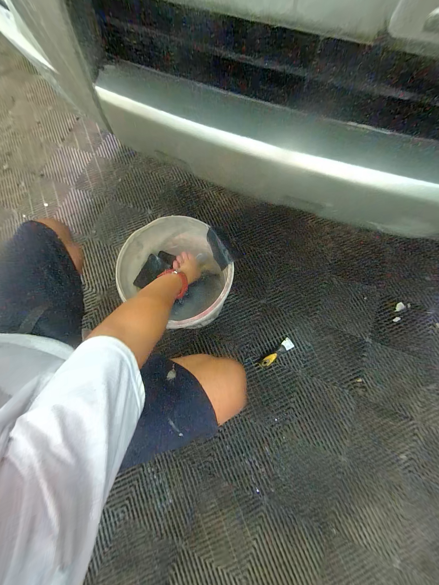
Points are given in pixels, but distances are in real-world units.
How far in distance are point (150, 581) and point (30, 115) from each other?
6.384 ft

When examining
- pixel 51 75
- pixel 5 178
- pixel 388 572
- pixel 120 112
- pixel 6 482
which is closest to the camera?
pixel 6 482

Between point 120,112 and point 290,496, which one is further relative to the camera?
point 290,496

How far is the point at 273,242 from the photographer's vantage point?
2.784ft

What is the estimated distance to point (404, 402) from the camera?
700 mm

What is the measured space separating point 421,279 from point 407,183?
75.4cm

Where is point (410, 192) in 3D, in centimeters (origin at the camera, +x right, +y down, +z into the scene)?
(25.5, -13.4, 27.4)

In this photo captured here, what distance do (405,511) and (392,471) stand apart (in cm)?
9.7

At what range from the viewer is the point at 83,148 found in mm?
994

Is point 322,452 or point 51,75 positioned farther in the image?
point 322,452

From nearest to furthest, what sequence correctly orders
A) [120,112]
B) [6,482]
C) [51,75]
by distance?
[6,482], [120,112], [51,75]

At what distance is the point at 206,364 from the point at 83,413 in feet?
0.984

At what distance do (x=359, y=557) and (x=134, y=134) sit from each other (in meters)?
1.246

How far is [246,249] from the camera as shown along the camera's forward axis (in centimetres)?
86.6

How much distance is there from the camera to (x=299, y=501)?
0.637 meters

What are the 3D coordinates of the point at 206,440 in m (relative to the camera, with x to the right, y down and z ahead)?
(-0.045, 0.499, 0.694)

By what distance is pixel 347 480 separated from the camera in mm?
648

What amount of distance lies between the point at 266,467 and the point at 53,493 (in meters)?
0.726

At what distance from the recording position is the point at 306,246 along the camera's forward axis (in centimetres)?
84.2

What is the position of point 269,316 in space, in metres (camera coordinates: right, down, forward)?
(0.190, 0.094, 0.791)

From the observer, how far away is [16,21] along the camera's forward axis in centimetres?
34.0

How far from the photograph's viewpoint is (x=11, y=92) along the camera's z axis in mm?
1061
